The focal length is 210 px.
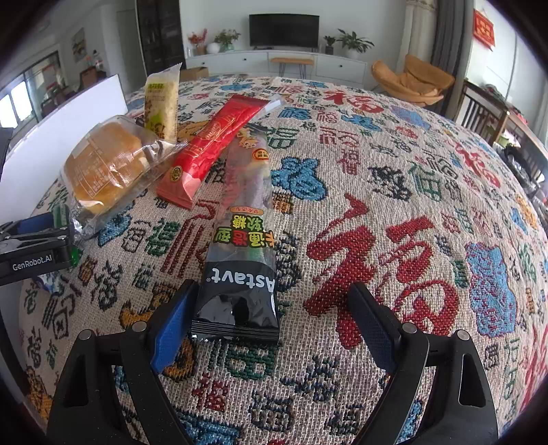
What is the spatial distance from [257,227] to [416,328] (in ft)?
0.33

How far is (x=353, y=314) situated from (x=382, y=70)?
204.7 centimetres

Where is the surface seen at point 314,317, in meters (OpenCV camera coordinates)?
(0.024, 0.049, 0.106)

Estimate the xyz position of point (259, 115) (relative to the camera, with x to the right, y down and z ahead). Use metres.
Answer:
(-0.016, -0.146, 0.249)

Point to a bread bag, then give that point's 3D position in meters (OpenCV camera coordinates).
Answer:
(103, 171), at (-0.125, -0.041, 0.117)

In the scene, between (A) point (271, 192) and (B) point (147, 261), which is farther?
(A) point (271, 192)

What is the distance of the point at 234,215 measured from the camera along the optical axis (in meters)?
0.13

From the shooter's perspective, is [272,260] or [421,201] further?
[421,201]

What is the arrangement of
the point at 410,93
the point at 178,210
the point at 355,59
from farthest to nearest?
the point at 355,59 → the point at 410,93 → the point at 178,210

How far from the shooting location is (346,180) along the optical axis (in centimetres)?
17.6

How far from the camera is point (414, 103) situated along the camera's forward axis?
1163 mm

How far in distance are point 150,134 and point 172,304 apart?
127 millimetres

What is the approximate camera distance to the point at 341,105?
0.958ft

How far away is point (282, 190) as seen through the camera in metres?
0.17

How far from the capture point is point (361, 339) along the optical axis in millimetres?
97

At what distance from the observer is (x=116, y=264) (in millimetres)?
124

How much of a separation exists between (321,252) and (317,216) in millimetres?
30

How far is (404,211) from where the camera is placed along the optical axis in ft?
0.51
